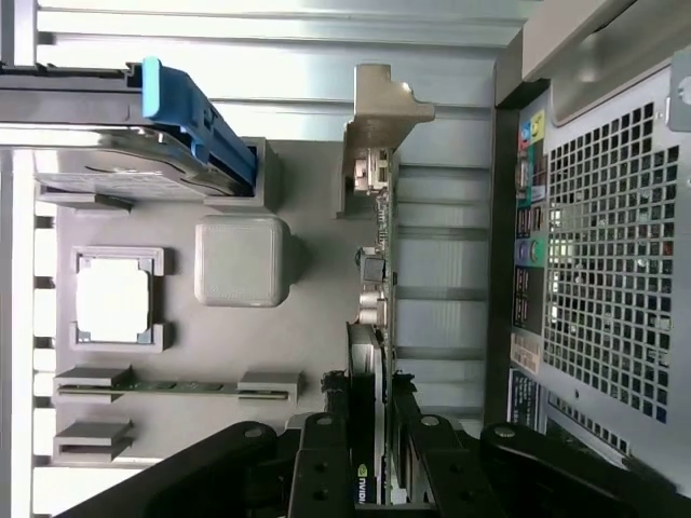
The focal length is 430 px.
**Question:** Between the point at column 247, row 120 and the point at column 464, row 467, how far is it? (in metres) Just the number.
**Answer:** 0.251

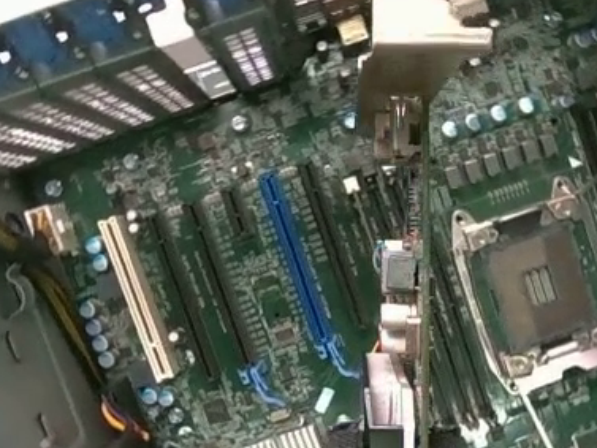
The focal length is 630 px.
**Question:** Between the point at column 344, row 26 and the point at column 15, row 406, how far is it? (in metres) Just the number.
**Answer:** 0.224

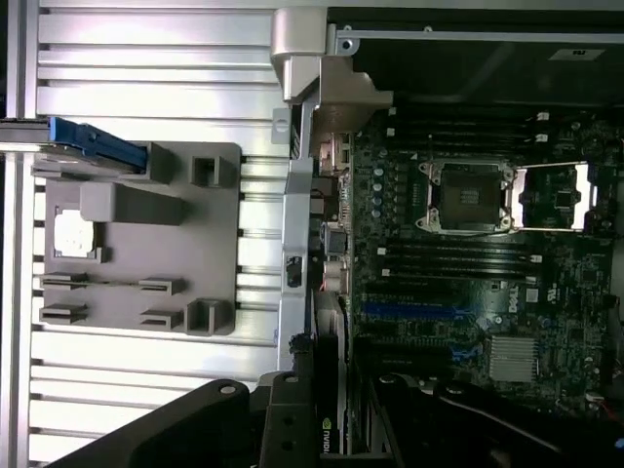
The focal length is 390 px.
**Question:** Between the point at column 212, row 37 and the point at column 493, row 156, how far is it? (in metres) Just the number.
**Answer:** 0.321

